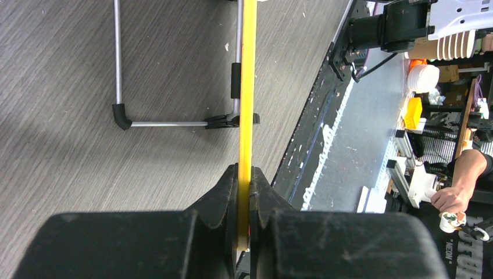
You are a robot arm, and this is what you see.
my fingertips and the yellow strip at (247, 177): how far apart? Use cm. Tell me briefly. Answer: The yellow strip at (247, 177) is 3.3 centimetres away.
